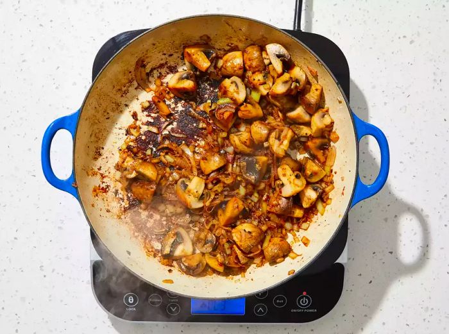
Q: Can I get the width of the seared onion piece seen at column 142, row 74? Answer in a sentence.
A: Width-wise, the seared onion piece seen at column 142, row 74 comes in at 1.4 cm.
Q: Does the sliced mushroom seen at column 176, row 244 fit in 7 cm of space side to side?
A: yes
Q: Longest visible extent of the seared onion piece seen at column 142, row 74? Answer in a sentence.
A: Taking its longest dimension, the seared onion piece seen at column 142, row 74 measures about 3.8 cm.
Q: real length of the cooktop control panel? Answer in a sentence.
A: The true length of the cooktop control panel, not its pixel size, is 27.2 cm.
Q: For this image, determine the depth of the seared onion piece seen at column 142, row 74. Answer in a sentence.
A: The estimated depth of the seared onion piece seen at column 142, row 74 from the camera is 79.5 cm.
